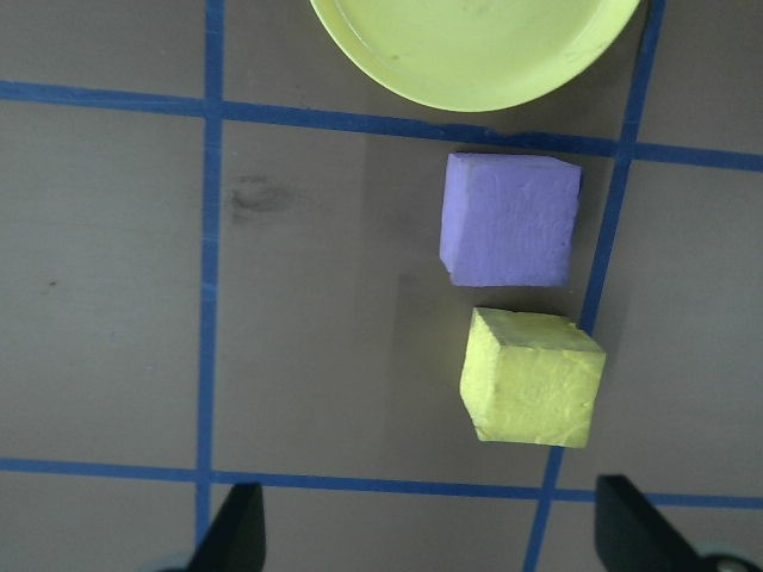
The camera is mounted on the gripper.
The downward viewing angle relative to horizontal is 73 deg.
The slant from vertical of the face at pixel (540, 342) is 2 deg.
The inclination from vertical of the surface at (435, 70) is 72 deg.
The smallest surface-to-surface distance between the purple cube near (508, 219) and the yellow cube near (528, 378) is 3.1 cm.
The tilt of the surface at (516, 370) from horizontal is 1 deg.
